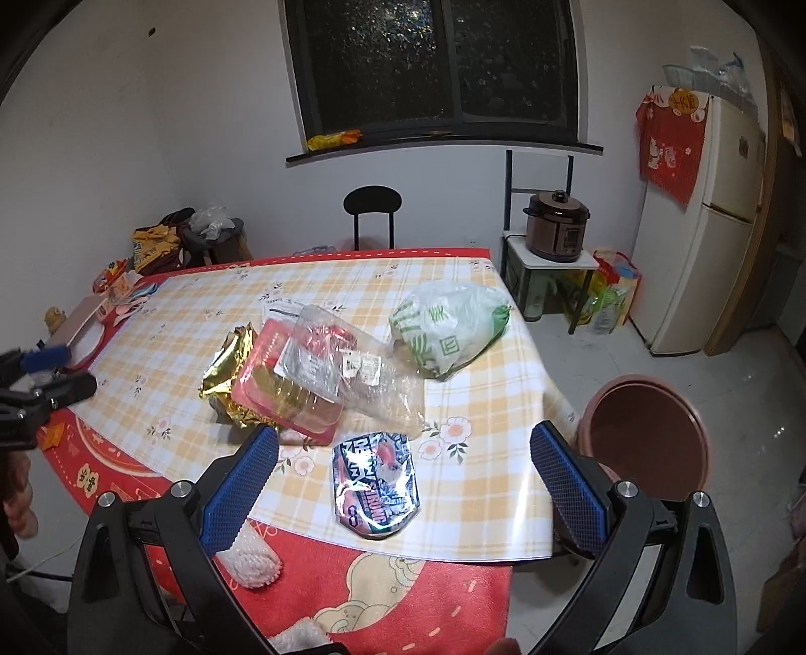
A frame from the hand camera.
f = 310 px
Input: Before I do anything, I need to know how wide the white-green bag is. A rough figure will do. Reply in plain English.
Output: Side to side, the width of the white-green bag is about 161mm.
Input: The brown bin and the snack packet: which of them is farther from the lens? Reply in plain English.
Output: Comparing the brown bin with the snack packet, the object at greater depth is the brown bin.
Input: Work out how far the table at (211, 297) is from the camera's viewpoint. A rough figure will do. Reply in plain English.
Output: The table has a depth from the camera of 703mm.
